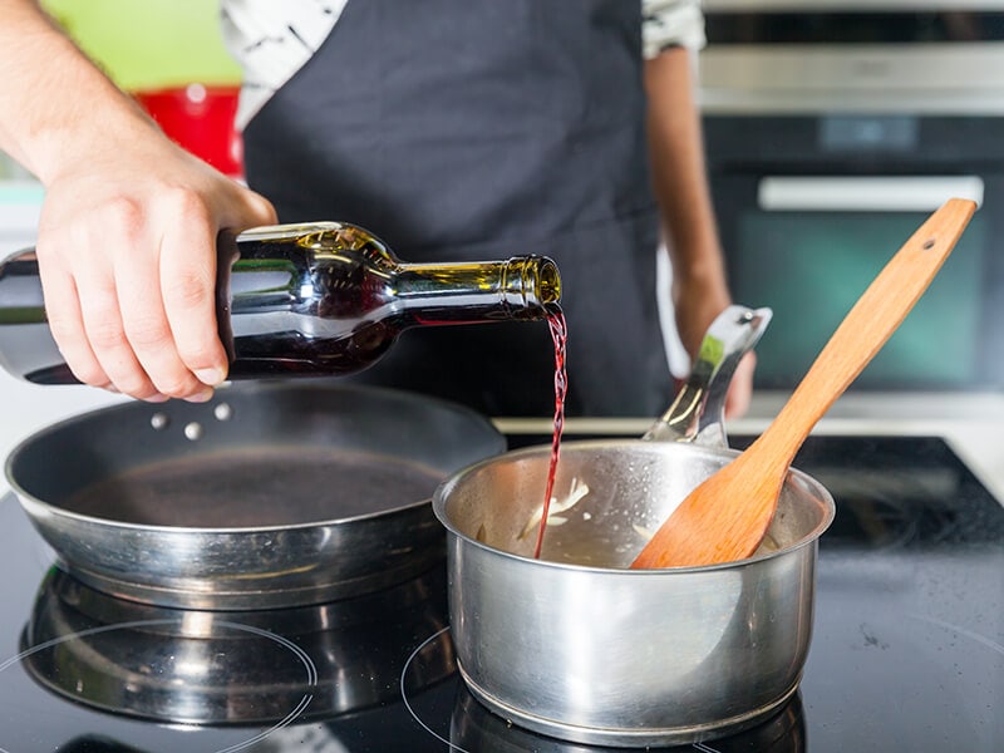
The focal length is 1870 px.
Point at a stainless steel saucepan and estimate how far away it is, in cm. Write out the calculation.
Location: (614, 613)
Edge pixels: (448, 567), (810, 616)
Size in the image = √((810 - 448)² + (616 - 567)²) = 365 px
Real size ≈ 15.4 cm
Distance = focal length · real size / size in the image = 1870 · 15.4 / 365 = 78.9 cm
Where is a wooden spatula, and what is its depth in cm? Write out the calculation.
Location: (772, 454)
Edge pixels: (679, 565), (968, 201)
Size in the image = √((968 - 679)² + (565 - 201)²) = 465 px
Real size ≈ 21.8 cm
Distance = focal length · real size / size in the image = 1870 · 21.8 / 465 = 87.7 cm
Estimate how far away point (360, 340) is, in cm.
96.1
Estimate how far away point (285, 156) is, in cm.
127.4
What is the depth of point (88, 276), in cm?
89.6
